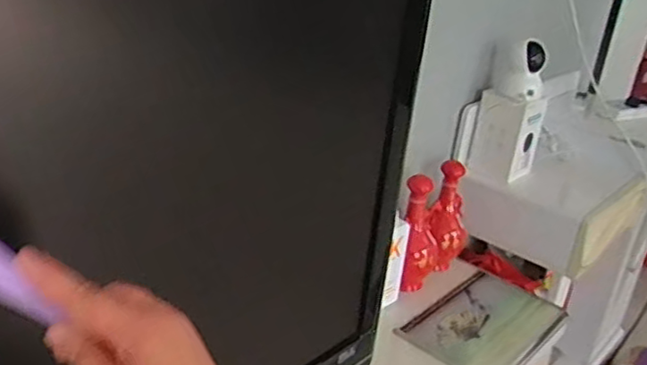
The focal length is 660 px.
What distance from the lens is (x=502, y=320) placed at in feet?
4.012

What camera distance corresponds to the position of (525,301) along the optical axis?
1251mm

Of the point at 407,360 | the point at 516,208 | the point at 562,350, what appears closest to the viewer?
the point at 407,360

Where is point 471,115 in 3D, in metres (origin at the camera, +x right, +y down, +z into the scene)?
(0.305, -0.137, 1.365)

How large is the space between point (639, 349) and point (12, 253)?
179.7 centimetres

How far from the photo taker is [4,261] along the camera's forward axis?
0.376m

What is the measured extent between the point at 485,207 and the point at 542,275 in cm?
23.2

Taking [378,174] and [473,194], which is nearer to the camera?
[378,174]

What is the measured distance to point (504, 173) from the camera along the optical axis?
1399mm

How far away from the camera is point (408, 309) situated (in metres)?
1.252

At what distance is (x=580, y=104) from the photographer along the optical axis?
1644 mm

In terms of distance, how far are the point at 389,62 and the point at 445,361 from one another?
0.635 meters

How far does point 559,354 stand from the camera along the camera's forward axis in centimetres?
175.3

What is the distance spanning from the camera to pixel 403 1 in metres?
0.713

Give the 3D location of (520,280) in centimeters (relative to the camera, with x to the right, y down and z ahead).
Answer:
(43.0, 21.3, 144.3)

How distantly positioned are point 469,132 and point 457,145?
4.9 cm

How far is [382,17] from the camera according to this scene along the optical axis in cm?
75.7

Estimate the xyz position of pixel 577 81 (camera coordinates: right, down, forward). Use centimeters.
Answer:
(64.0, -25.3, 166.6)

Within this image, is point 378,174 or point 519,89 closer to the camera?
point 378,174

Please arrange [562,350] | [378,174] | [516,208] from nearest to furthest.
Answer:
[378,174] < [516,208] < [562,350]

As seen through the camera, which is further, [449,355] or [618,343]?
[618,343]

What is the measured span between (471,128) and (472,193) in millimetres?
143

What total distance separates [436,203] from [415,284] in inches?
6.56
